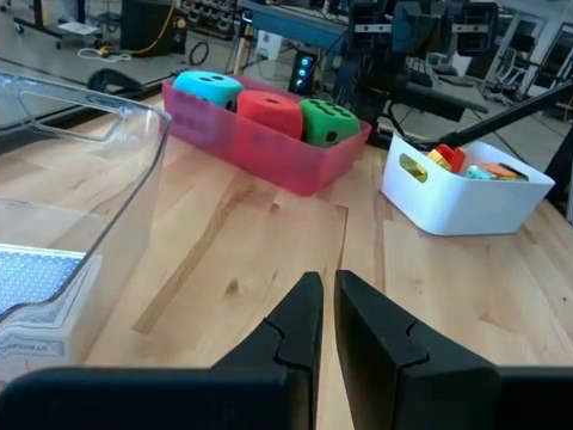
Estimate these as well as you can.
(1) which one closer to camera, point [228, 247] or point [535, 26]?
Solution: Point [228, 247].
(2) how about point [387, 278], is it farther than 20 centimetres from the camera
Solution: Yes.
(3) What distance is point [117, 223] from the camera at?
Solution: Approximately 21.9 centimetres.
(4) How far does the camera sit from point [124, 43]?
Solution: Approximately 434.4 centimetres.
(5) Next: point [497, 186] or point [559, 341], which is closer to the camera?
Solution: Point [559, 341].
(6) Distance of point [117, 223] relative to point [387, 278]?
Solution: Approximately 24.7 centimetres.
